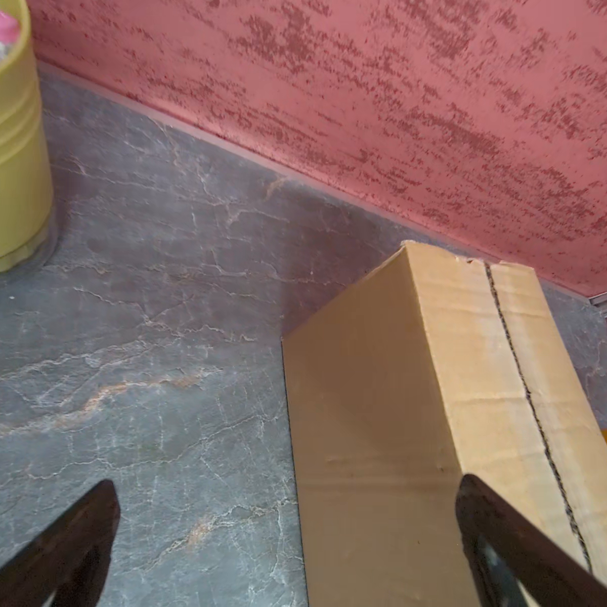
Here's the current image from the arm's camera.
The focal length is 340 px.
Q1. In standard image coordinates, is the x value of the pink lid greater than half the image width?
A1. no

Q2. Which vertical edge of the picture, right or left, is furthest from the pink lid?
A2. right

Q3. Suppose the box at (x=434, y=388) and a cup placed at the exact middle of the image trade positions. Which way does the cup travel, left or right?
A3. right

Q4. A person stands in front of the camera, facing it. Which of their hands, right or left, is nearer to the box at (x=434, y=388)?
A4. left

